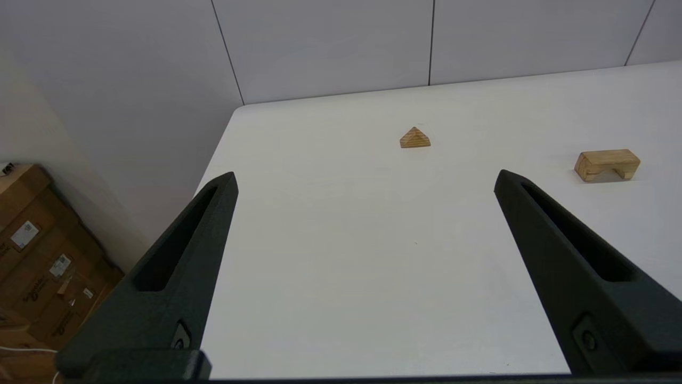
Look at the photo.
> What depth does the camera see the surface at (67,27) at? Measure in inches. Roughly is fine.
25 in.
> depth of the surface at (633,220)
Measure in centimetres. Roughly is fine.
40 cm.
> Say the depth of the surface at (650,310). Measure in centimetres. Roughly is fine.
7 cm.
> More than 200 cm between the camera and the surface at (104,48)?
No.
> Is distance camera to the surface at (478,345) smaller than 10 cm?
No.
